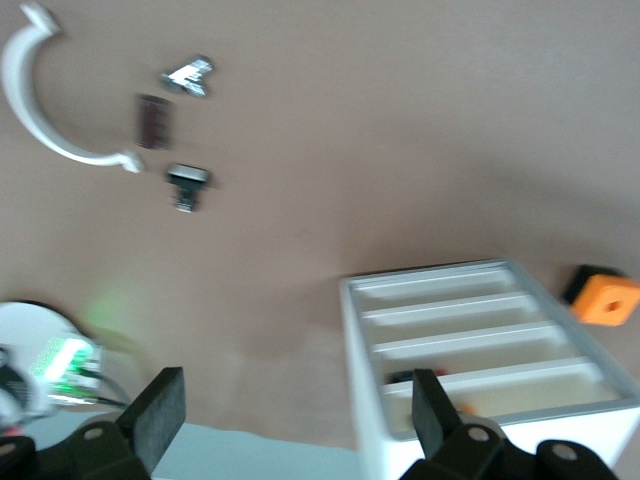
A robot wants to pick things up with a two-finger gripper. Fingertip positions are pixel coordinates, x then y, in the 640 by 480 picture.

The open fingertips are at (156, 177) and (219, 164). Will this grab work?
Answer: Yes

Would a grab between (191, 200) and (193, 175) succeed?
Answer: No

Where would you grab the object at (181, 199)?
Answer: [[162, 176], [217, 183]]

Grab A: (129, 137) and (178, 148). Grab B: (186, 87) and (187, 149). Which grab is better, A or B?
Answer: A

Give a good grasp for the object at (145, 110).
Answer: [[135, 120], [175, 126]]

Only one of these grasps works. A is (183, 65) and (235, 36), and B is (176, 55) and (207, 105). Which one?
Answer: B

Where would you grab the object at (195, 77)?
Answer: [[179, 57], [204, 103]]

